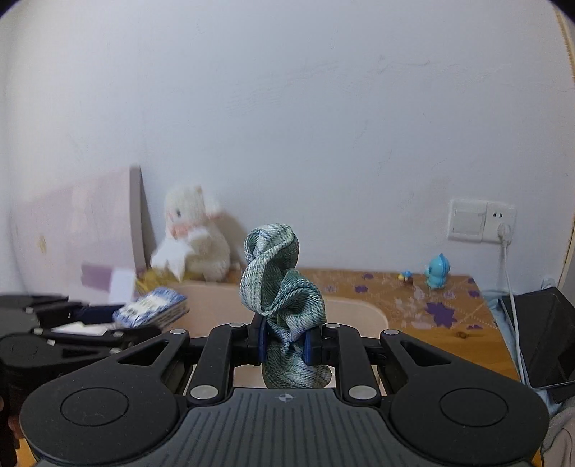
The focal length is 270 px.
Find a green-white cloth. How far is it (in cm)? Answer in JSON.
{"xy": [274, 291], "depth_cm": 11.1}
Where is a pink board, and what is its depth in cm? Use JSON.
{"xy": [78, 232], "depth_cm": 77.3}
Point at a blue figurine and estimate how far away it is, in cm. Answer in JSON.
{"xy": [436, 273], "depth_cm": 49.1}
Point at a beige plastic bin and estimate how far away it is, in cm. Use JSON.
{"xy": [214, 304], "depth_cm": 36.2}
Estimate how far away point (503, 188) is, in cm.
43.5
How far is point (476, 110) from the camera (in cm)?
39.0
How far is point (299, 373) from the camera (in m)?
0.108
